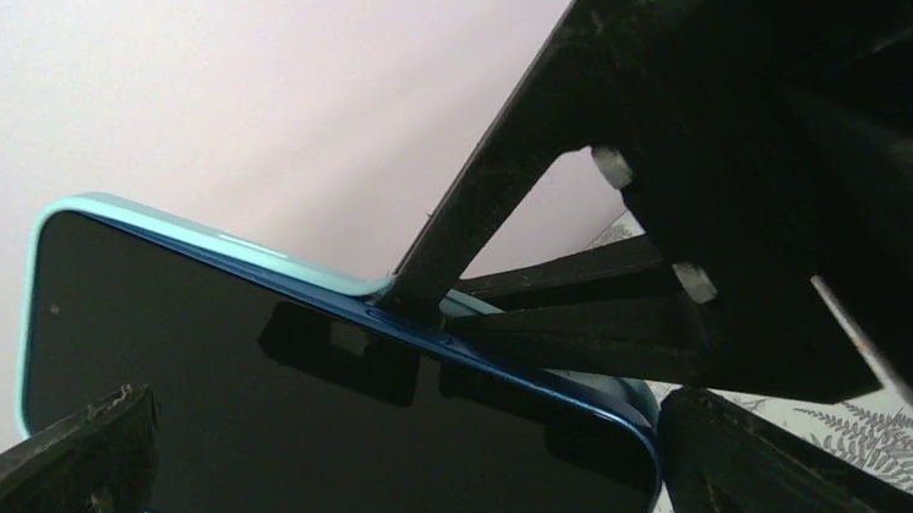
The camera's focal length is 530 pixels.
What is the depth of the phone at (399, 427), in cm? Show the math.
Real size ≈ 14.8 cm
Endpoints: (22, 335), (657, 491)
Size in the image = sqrt((657 - 22)^2 + (491 - 335)^2) = 654 px
Depth = focal length * real size / size in the image = 530 * 14.8 / 654 = 12.0 cm
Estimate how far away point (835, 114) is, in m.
0.050
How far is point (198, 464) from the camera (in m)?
0.126
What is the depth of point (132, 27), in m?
0.350
